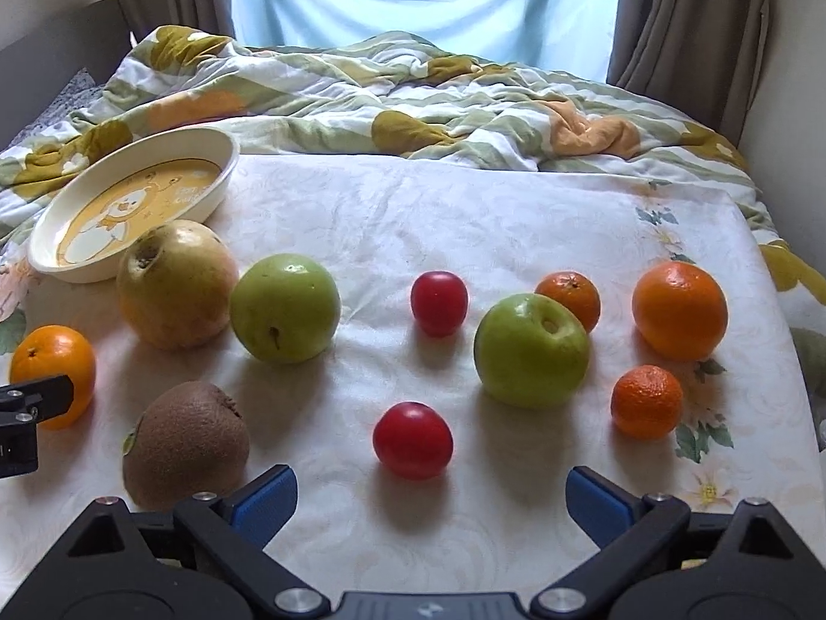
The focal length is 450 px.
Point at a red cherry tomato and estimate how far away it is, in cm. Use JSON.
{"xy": [412, 439], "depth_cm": 17.1}
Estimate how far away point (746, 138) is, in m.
0.90
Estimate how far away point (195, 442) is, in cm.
15.0
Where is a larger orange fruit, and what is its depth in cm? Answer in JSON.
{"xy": [680, 310], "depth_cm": 20.1}
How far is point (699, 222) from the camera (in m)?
0.30
